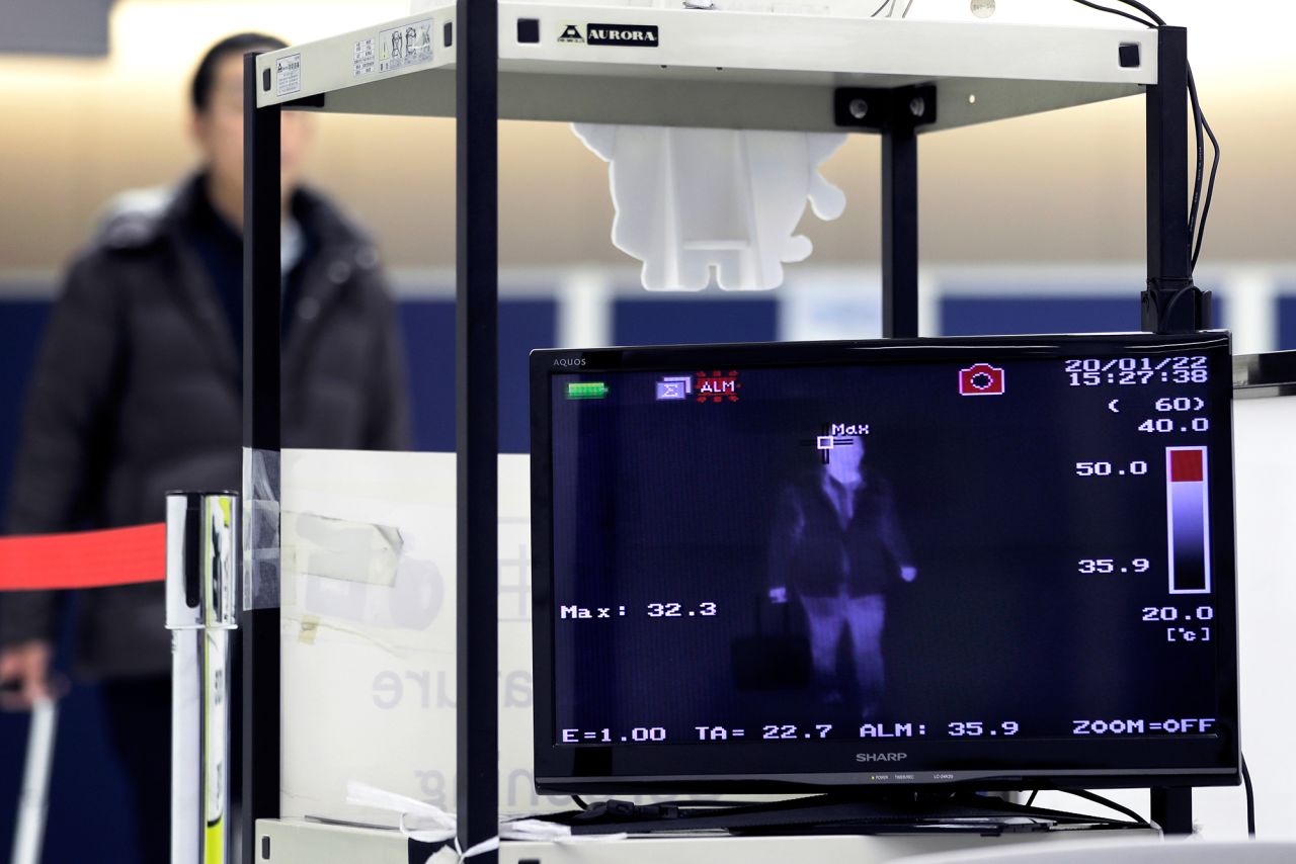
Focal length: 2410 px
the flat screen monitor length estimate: 0.74 m.
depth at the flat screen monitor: 2.56 m.
